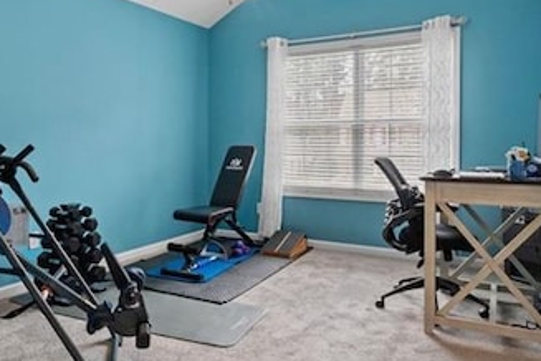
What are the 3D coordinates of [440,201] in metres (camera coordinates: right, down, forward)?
(0.99, 0.11, 2.55)

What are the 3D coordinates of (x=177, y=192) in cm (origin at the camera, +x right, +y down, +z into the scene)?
(-108, 12, 485)

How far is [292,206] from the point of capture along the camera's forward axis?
4846mm

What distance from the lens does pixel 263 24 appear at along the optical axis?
4.83 meters

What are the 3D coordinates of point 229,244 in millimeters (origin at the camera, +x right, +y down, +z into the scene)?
(-449, 647, 4478)

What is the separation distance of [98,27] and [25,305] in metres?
2.40

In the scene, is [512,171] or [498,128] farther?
[498,128]

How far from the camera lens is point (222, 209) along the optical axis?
4.09 metres

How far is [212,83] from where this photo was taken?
5.15 m

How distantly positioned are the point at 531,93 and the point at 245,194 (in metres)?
3.03

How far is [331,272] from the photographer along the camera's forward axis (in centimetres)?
383

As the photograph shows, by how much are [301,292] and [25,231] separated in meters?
2.10

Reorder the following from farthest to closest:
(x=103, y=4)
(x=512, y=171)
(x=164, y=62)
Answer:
(x=164, y=62)
(x=103, y=4)
(x=512, y=171)

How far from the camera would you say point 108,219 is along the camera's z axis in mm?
3952

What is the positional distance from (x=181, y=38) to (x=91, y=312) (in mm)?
3542

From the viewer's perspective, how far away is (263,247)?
4.43 metres

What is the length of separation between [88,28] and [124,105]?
78 cm

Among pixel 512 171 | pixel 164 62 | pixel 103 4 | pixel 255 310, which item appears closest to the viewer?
pixel 512 171

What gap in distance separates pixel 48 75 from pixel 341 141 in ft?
9.47

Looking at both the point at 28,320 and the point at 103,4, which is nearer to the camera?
the point at 28,320

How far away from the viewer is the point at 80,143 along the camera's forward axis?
3643 mm

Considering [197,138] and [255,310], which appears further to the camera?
[197,138]

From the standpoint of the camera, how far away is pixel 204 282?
3479 millimetres
